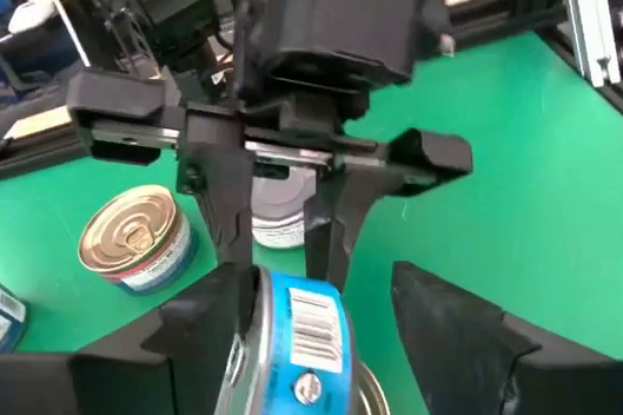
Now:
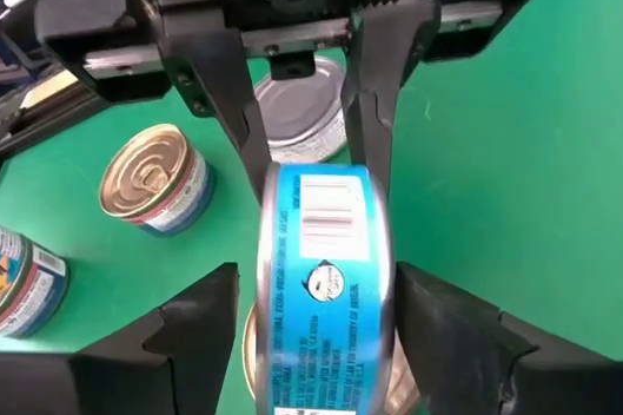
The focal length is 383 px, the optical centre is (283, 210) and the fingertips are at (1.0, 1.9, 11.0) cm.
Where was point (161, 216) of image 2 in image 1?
[139, 276]
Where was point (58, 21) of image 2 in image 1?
[90, 98]
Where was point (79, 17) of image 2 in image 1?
[112, 100]
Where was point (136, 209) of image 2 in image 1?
[115, 266]
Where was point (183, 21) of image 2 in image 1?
[205, 127]
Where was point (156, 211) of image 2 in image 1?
[134, 271]
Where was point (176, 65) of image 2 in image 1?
[188, 162]
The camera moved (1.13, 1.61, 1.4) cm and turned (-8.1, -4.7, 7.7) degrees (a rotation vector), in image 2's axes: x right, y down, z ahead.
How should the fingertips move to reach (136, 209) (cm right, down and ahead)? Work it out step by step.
Same point in image 1: (115, 266)
Lens distortion: small
With the camera's turn undone = (115, 266) rotated by (8.1, 4.7, -7.7) degrees = (158, 230)
Parallax in x = 158 - 136 = 22 px
Pixels from centre = 158 - 283 = -125 px
Depth = (focal length * move right - pixels from centre * move ahead) / parallax = (383 * 1.13 - (-125) * 1.4) / 22 = (432.79 - (-175)) / 22 = 607.79 / 22 = 27.6 cm
Right of the camera = (x - centre x) * depth / focal length = (136 - 283) * 27.6 / 383 = -10.6 cm
Down from the camera = (y - centre y) * depth / focal length = (209 - 210) * 27.6 / 383 = -0.1 cm
Offset = (right, down, depth) - fingertips = (-10.6, -0.1, 27.6) - (1.0, 1.9, 11.0) = (-11.6, -2.0, 16.6) cm
Between the fingers? no
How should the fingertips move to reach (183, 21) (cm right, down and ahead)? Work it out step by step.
Same point in image 1: (205, 127)
Lens distortion: small
With the camera's turn undone = (205, 127) rotated by (8.1, 4.7, -7.7) degrees = (220, 80)
Parallax in y = 80 - 21 = 59 px
Pixels from centre = 80 - 210 = -130 px
Depth = (focal length * move down - pixels from centre * move ahead) / parallax = (383 * 1.61 - (-130) * 1.4) / 59 = (616.63 - (-182)) / 59 = 798.63 / 59 = 13.5 cm
Right of the camera = (x - centre x) * depth / focal length = (183 - 283) * 13.5 / 383 = -3.5 cm
Down from the camera = (y - centre y) * depth / focal length = (21 - 210) * 13.5 / 383 = -6.7 cm
Offset = (right, down, depth) - fingertips = (-3.5, -6.7, 13.5) - (1.0, 1.9, 11.0) = (-4.5, -8.6, 2.5) cm
Between the fingers? no
